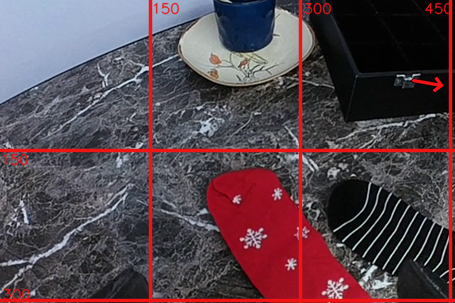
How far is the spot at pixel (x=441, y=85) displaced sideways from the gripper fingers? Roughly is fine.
Estimate: 21 cm to the right.
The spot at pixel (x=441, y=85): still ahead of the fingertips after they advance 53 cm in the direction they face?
No
